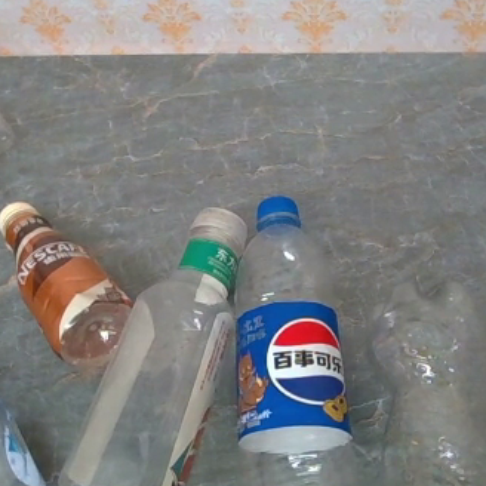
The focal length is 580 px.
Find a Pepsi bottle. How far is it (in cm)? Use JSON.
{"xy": [295, 436], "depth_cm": 30.5}
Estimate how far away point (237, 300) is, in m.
0.371
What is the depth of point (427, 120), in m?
0.487
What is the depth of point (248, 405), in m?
0.325
